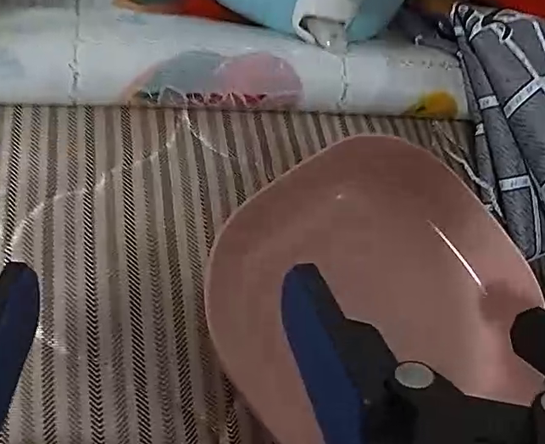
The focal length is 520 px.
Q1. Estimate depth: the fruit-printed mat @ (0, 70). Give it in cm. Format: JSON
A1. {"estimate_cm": 18.2}

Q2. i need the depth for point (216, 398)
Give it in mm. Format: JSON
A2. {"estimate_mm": 182}

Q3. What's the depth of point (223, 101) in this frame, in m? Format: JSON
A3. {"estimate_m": 0.225}

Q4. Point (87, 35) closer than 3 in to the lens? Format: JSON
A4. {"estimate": false}

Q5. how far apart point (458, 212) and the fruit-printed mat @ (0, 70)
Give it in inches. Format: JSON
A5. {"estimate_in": 8.3}

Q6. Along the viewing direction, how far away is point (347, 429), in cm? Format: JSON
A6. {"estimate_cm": 8.4}

